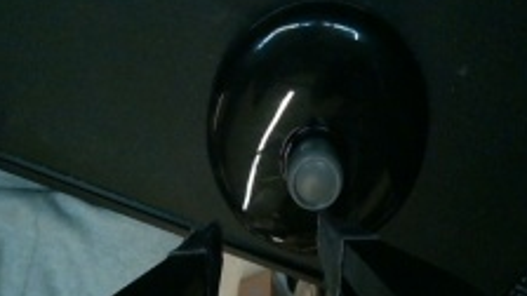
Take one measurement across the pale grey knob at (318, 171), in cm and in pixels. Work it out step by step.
True span ~ 2.6 cm
Edge pixels: (288, 182), (339, 165)
Span in the image = sqrt((339 - 288)**2 + (182 - 165)**2) = 54 px
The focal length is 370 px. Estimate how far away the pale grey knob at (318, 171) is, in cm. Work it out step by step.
Depth = focal length * true span / span in the image = 370 * 2.6 / 54 = 17.8 cm
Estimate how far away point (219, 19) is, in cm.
18.2
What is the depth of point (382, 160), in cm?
19.6
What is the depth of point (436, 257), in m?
0.242
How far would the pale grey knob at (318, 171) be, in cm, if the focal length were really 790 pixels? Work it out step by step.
Depth = focal length * true span / span in the image = 790 * 2.6 / 54 = 38.0 cm
